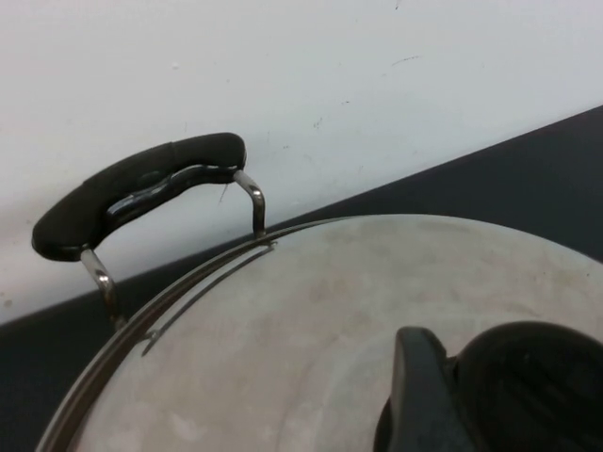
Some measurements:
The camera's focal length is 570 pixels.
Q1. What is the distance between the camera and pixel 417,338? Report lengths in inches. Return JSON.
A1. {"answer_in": 4.1}

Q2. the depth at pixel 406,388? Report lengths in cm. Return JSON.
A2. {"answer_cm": 8.8}

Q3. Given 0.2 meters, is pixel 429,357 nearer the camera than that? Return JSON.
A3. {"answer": true}

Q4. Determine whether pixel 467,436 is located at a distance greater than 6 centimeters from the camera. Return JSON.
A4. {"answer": true}

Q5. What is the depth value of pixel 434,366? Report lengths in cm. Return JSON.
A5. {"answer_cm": 9.4}

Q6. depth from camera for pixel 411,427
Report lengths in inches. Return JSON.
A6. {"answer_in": 3.0}

